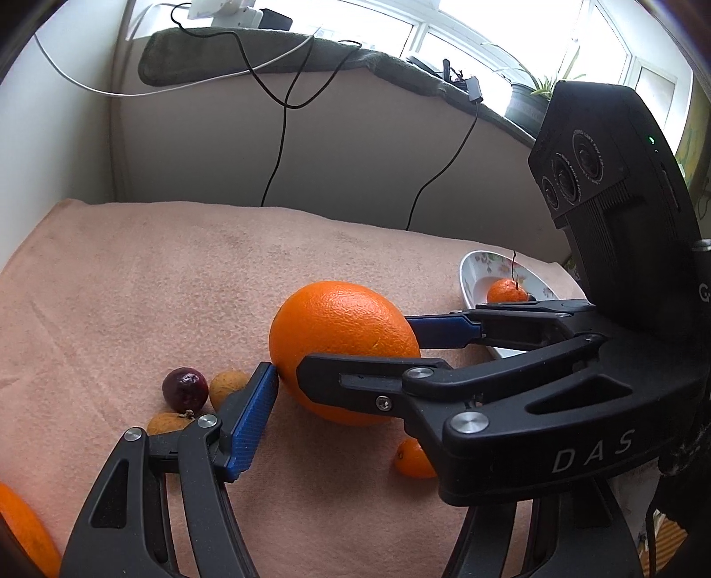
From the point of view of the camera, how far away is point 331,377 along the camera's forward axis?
8.9 centimetres

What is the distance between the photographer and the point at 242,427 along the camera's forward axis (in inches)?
2.80

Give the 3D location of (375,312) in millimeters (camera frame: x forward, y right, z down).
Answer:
(112, 10, 7)

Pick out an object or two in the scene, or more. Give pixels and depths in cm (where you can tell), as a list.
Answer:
- tangerine [507, 291]: 21.5 cm
- large orange [345, 351]
- white flowered plate [471, 276]: 23.3 cm
- dark cherry [185, 389]: 10.4 cm

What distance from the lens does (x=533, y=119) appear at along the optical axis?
0.394m

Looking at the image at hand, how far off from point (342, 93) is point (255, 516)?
0.411m

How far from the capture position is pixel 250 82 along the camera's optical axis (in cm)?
24.5

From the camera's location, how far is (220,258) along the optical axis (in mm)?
187

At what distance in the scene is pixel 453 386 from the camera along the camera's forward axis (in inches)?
2.27

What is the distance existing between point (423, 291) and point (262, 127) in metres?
0.285

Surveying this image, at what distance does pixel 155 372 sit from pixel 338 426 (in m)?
0.104

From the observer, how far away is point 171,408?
10.7cm

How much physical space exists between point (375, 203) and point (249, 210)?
0.769 feet

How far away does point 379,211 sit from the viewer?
1.405 ft

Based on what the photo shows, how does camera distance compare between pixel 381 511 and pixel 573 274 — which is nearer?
pixel 381 511

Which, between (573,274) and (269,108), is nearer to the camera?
(269,108)

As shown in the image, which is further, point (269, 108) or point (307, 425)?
point (269, 108)

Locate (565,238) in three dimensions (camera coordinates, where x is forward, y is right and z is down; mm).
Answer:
(621, 652, -174)
